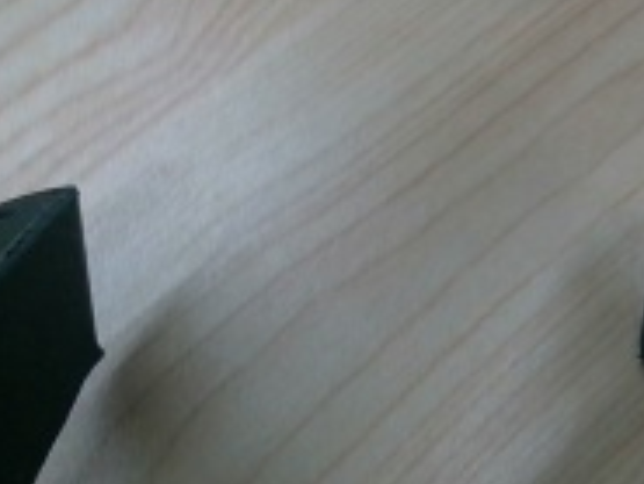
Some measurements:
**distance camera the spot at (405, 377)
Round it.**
From the lens, the spot at (405, 377) is about 11 cm away.

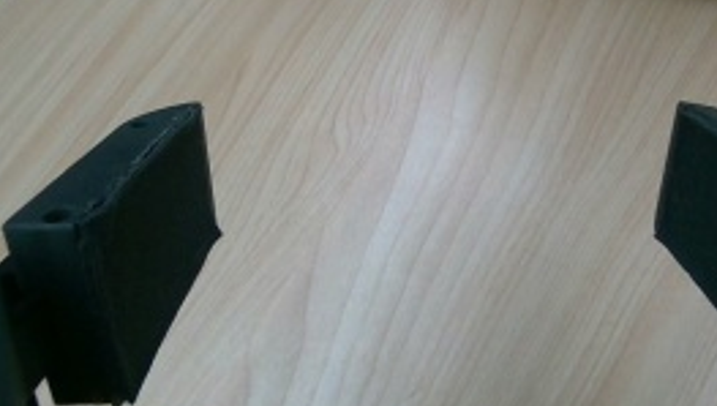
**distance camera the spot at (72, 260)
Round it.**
From the lens, the spot at (72, 260) is about 7 cm away.

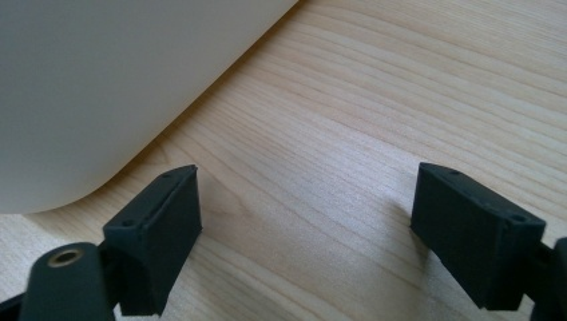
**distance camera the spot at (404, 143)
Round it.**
From the lens, the spot at (404, 143) is about 13 cm away.

